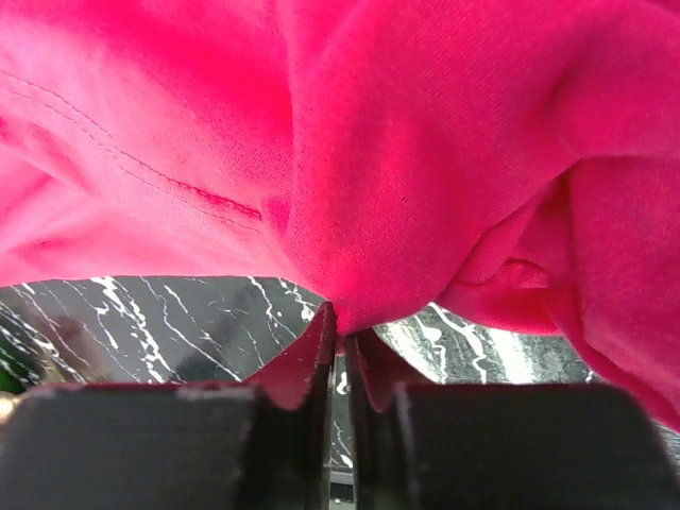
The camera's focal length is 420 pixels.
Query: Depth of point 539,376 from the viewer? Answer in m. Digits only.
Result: 0.15
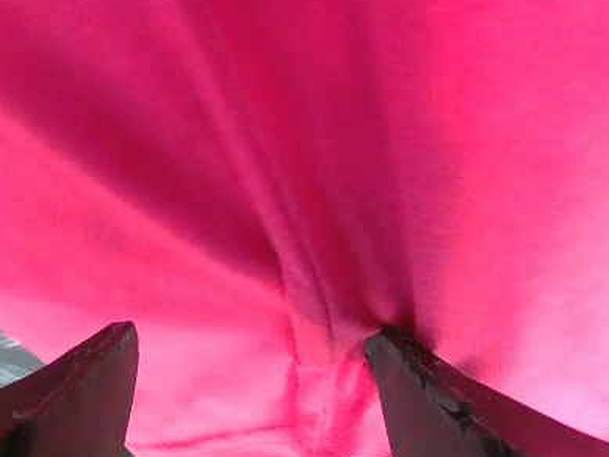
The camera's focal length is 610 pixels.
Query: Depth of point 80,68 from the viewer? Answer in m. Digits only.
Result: 0.10
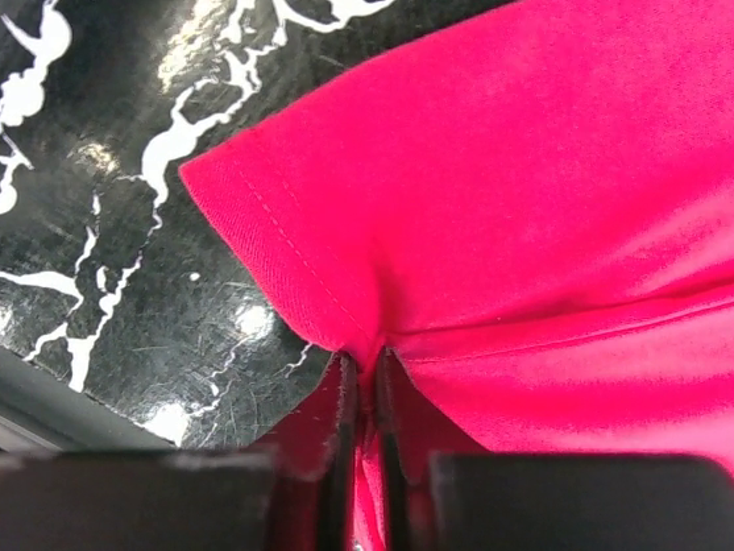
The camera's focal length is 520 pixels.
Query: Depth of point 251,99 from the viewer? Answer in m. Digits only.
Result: 0.12
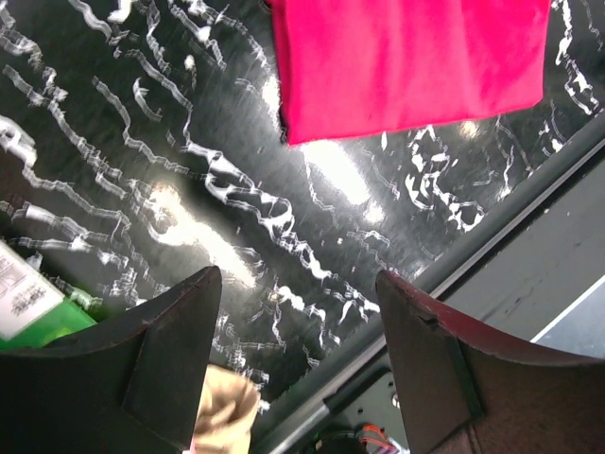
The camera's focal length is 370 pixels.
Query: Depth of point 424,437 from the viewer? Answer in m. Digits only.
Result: 0.09
